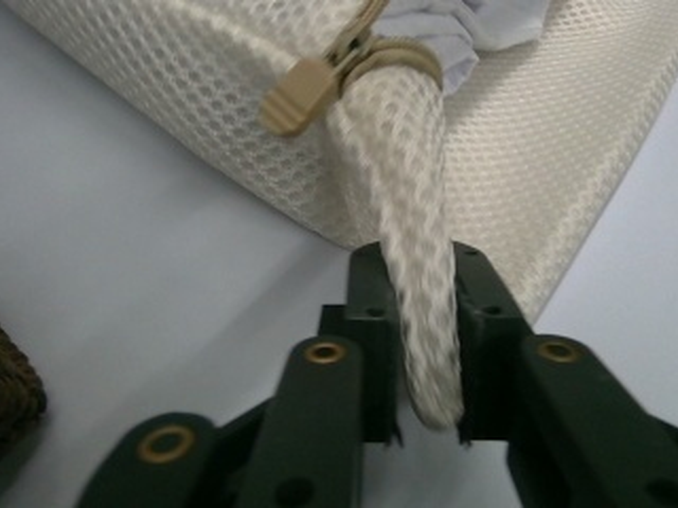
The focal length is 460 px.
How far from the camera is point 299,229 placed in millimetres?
125

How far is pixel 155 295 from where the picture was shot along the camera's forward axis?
4.51 inches

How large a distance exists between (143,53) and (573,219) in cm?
11.0

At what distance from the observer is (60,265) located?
0.382 ft

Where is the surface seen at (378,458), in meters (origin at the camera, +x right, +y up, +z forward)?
(0.009, -0.045, 0.101)

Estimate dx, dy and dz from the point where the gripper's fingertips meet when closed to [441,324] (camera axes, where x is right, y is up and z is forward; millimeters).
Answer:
(1, -4, -37)

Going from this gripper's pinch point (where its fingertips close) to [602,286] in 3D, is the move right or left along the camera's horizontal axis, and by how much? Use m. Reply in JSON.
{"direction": "right", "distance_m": 0.059}

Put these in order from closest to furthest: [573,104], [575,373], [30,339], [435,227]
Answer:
[575,373] → [435,227] → [30,339] → [573,104]

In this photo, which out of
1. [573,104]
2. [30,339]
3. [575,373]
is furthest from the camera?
[573,104]

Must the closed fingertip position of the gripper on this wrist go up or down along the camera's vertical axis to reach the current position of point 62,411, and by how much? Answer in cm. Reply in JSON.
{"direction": "down", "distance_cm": 2.6}

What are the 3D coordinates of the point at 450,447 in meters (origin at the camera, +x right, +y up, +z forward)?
(0.025, -0.044, 0.102)

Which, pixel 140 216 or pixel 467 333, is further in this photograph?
pixel 140 216

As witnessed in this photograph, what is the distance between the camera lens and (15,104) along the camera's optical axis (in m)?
0.140

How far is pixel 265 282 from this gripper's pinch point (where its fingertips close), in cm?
3.5

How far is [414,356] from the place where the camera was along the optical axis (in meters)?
0.076

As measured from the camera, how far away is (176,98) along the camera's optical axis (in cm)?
10.3

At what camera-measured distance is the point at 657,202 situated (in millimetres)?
143

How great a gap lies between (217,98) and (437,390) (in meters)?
0.073

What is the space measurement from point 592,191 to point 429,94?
6.5cm

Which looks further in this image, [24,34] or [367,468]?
[24,34]

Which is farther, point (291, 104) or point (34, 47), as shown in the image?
point (34, 47)

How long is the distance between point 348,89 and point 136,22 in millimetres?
49

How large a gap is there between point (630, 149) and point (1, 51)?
20.0 cm

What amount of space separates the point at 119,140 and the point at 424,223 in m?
0.100

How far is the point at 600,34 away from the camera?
0.165m

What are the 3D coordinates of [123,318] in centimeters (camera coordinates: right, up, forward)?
(-5.0, -1.5, 11.1)

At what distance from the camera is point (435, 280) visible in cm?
7.8
